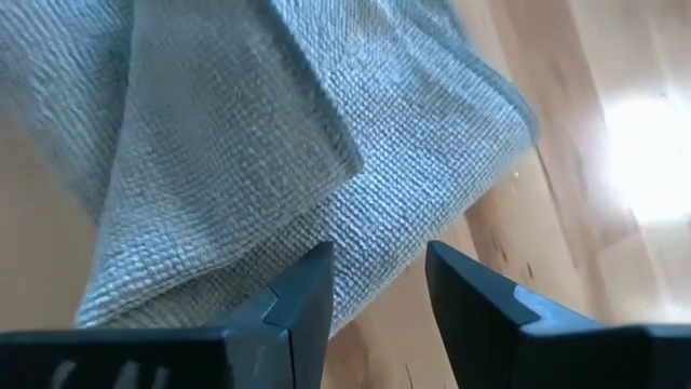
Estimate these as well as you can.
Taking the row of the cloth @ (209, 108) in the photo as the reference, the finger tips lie below it.
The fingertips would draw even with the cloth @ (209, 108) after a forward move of 0.9 cm.
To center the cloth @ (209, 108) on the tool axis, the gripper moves 5.2 cm to the left and 4.4 cm up.
